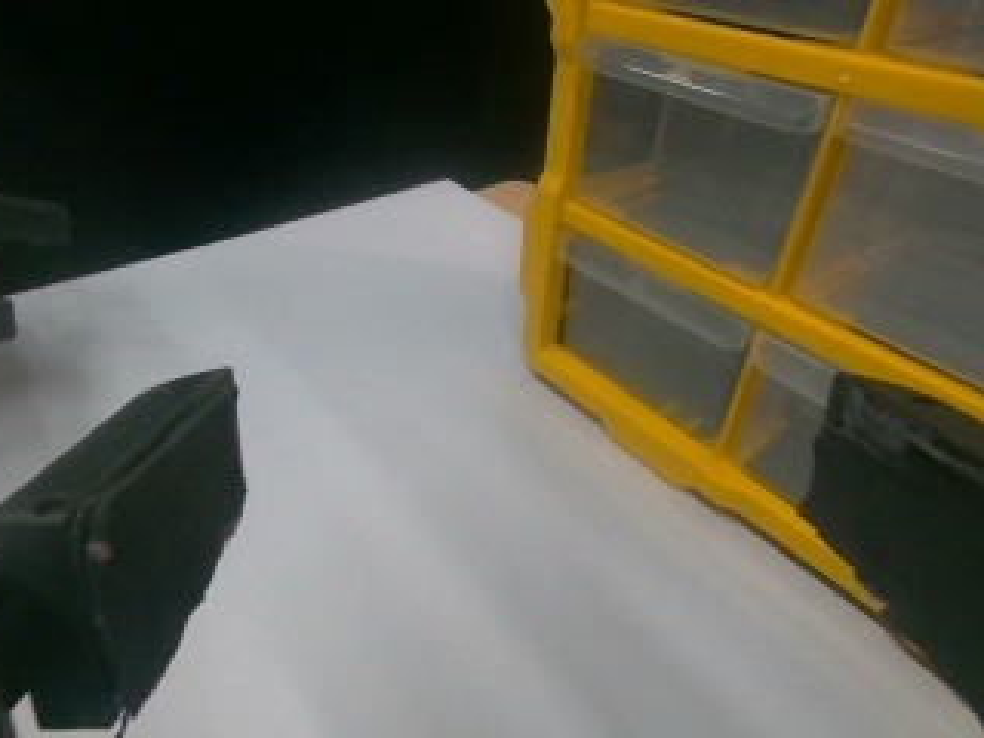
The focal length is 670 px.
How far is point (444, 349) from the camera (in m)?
0.450
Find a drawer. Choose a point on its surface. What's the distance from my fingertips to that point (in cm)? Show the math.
Where the fingertips would meet: pixel (510, 406), depth ≈ 11.2 cm
Drawer: pixel (705, 130), depth ≈ 28.2 cm
Forward = object depth − fingertip depth = 28.2 − 11.2 = 17.0 cm
Right of the fingertips ≈ 9.6 cm
Down from the fingertips ≈ -10.7 cm
Straight-line distance = √(forward² + right² + down²) = √(17.0² + 9.6² + (-10.7)²) = 22.3 cm
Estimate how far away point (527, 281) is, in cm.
39.3
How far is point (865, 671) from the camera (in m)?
0.276
